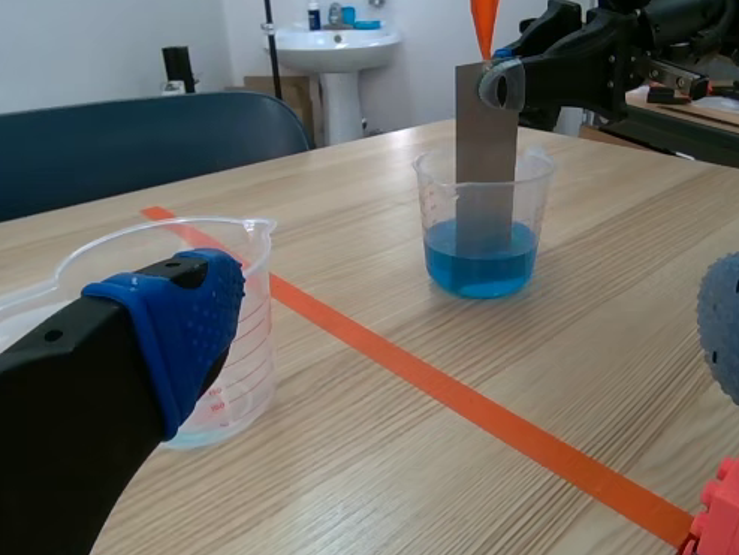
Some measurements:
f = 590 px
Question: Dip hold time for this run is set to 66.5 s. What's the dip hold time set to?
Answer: The dip hold time is set to 66.5 s.

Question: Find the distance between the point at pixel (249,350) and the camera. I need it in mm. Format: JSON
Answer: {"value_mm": 261}

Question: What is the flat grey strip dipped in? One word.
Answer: Liquid

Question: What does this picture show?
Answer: A robot workspace on a wooden table, with a black arm dipping a flat grey strip into a beaker of blue liquid.

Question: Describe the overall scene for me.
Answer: A wooden table with a strip of orange tape across it holds two clear plastic beakers, one with blue liquid in it. A black robot arm in the back holds a flat grey strip down in the blue liquid, and a black gripper finger with a blue textured cover is in front of the nearer beaker. Behind the table there's a dark blue chair back and a white pedestal sink.

